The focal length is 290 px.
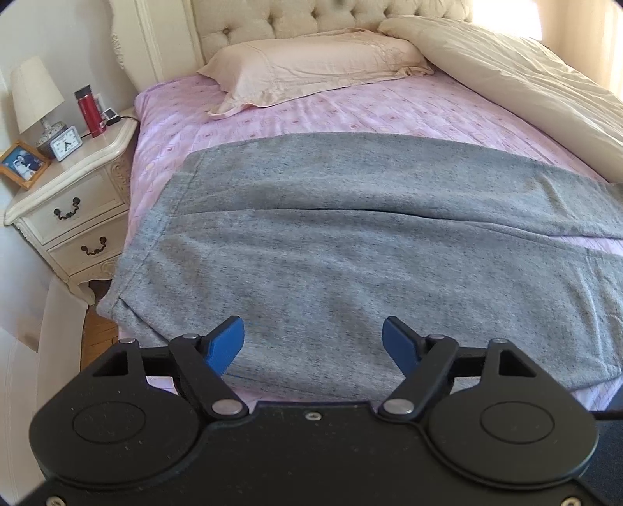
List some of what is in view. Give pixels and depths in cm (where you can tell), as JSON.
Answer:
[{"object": "grey pants", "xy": [350, 248], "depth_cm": 29.0}, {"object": "small clock", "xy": [65, 143]}, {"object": "lamp", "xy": [34, 93]}, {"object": "white nightstand", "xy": [73, 187], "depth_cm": 60.8}, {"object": "red bottle", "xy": [88, 112], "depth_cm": 61.6}, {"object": "pale pink pillow", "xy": [312, 66], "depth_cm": 61.8}]

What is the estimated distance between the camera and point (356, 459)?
46 mm

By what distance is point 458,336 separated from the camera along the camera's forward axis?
0.223 m

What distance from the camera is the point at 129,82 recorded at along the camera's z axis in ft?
2.457

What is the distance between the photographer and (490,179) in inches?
13.98

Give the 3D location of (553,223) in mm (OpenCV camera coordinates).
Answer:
(308, -41, 281)

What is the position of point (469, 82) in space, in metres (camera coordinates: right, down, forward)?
(0.412, -0.460, 0.596)

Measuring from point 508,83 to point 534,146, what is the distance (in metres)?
0.216

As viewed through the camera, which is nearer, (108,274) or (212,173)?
(212,173)

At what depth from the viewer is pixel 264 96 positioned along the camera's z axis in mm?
606

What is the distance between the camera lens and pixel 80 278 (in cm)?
82.8

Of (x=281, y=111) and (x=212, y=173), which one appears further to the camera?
(x=281, y=111)

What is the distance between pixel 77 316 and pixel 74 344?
122mm

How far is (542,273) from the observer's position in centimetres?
24.7

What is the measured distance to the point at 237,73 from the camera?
0.575 m

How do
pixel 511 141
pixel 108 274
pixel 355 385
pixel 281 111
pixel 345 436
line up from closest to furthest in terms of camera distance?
pixel 345 436
pixel 355 385
pixel 511 141
pixel 281 111
pixel 108 274

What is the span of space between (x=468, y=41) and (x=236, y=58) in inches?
27.97

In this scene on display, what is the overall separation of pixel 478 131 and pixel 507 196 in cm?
22.2
